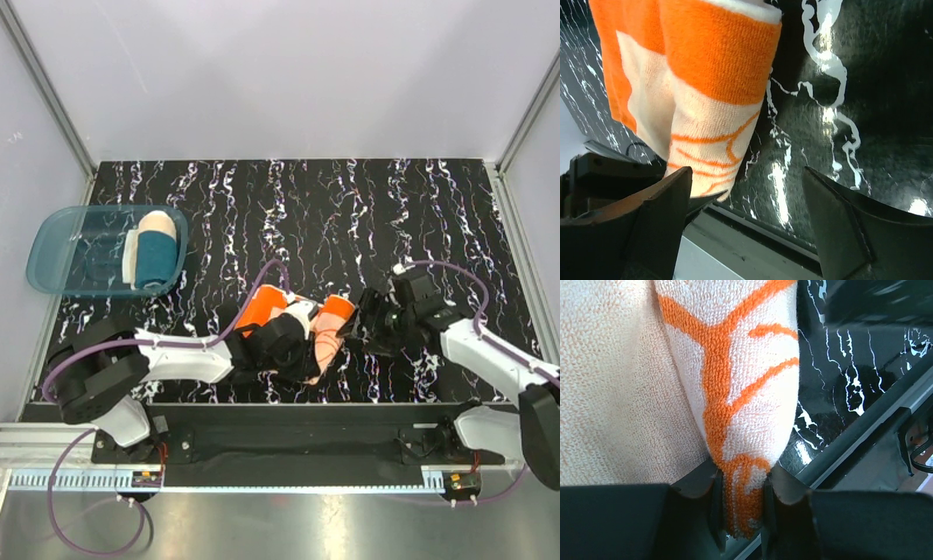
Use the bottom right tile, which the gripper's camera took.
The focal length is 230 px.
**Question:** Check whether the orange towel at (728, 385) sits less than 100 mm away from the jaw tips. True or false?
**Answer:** True

